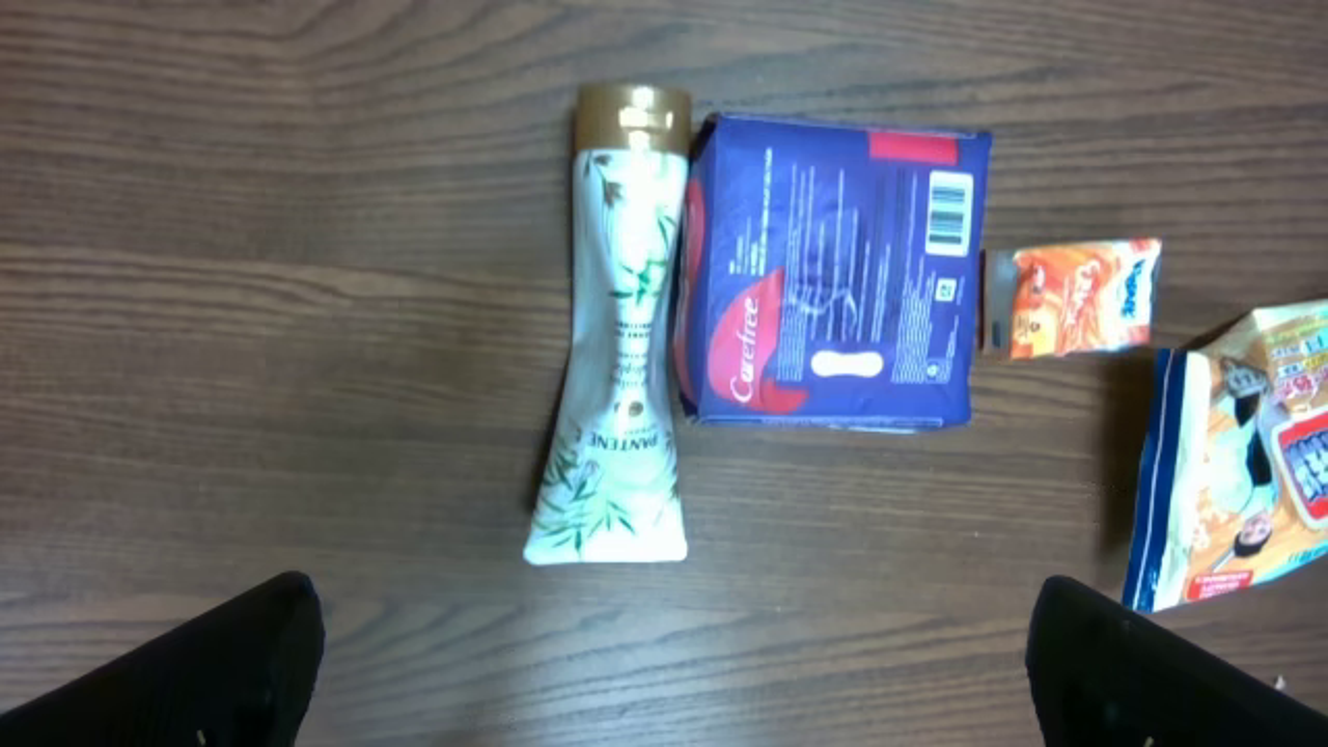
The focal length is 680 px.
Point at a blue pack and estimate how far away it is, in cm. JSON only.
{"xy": [826, 289], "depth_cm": 26.8}
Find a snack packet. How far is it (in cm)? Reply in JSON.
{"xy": [1233, 469], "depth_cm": 32.7}
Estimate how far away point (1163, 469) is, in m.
0.33
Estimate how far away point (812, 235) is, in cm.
26.4
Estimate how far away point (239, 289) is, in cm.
30.1
